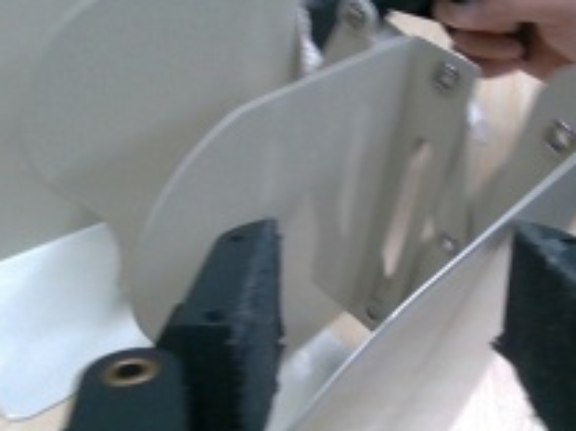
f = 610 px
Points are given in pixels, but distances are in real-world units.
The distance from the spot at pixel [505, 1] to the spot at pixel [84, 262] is 23.2 cm.
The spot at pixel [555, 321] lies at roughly 8.3 cm from the camera.
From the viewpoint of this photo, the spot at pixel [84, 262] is 30.4 cm away.
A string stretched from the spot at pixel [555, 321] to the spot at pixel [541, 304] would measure 0.4 cm.
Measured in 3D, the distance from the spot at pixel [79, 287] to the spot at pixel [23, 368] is 4.6 cm.
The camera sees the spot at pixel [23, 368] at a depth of 26.0 cm.
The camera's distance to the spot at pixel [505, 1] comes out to 26.4 cm.
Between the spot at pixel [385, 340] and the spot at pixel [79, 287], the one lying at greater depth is the spot at pixel [79, 287].
